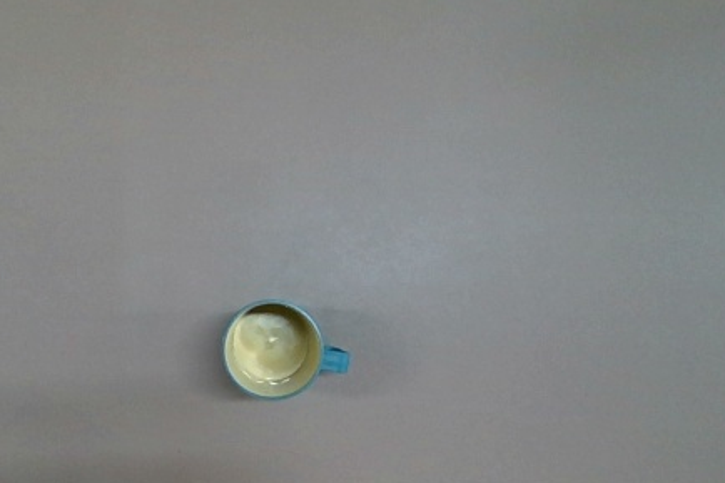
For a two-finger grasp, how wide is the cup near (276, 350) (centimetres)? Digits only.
9.9
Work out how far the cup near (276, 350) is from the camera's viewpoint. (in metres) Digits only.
0.618
